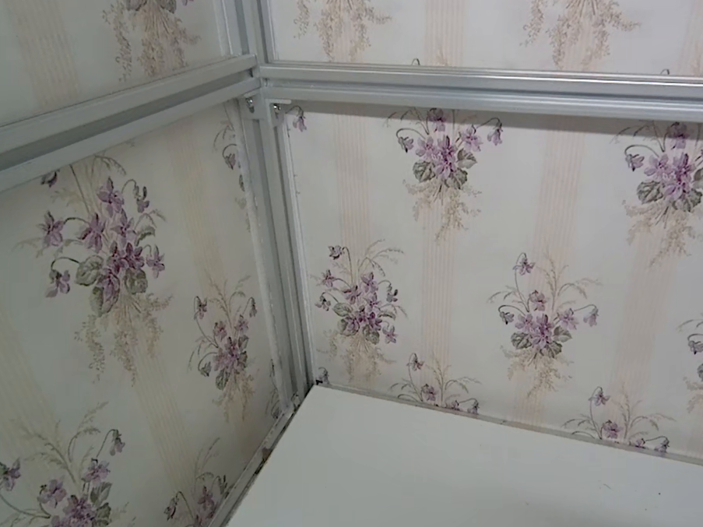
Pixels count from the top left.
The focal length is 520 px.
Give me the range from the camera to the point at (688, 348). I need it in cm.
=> The point at (688, 348) sits about 53.1 cm away.
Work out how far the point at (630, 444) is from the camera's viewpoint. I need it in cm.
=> Close to 59.8 cm.
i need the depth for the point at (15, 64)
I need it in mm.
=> 353 mm.
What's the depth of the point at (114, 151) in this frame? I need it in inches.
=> 17.0 in from the camera.
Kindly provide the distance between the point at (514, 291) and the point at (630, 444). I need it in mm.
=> 239 mm
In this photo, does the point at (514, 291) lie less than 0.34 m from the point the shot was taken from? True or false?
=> false
